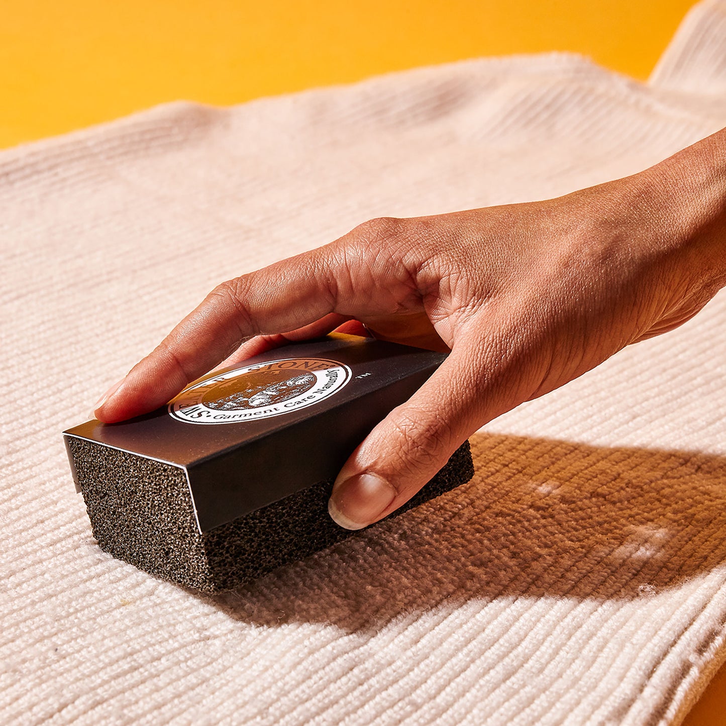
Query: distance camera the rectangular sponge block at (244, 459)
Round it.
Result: Roughly 30 centimeters.
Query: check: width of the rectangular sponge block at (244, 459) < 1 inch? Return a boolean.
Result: False
